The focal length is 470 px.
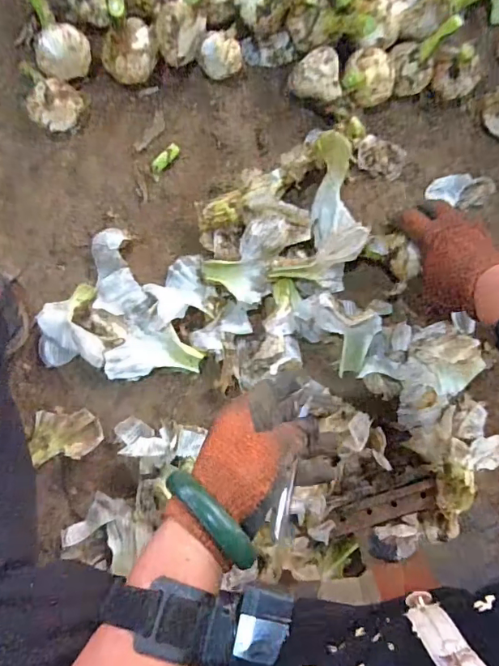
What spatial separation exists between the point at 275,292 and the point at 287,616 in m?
0.308

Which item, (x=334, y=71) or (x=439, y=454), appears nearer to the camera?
(x=334, y=71)

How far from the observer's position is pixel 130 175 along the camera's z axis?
1.670ft

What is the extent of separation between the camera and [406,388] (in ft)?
1.695

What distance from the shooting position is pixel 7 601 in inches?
16.01

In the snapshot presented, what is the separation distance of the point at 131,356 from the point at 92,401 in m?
0.078

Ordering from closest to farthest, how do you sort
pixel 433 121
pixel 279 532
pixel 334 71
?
pixel 279 532 < pixel 334 71 < pixel 433 121

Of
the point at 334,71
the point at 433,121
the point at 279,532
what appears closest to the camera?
the point at 279,532

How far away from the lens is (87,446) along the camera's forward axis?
1.757 feet

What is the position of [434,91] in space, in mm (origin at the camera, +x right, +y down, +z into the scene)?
(197, -256, 498)

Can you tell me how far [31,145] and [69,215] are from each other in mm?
84

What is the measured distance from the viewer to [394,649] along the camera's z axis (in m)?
0.195

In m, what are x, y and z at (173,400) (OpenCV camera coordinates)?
(-0.087, 0.078, 0.541)

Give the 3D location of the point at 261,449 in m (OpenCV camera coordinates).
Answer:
(0.007, 0.073, 0.295)

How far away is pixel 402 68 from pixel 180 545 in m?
0.485

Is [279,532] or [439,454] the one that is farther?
[439,454]

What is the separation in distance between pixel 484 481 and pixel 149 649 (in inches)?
16.99

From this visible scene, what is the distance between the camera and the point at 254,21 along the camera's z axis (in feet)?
1.533

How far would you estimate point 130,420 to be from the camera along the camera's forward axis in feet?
1.782

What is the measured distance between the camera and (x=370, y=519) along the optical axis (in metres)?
0.526

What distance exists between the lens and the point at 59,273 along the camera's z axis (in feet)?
1.723

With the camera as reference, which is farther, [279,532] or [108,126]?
[108,126]

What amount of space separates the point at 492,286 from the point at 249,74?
33.2 centimetres
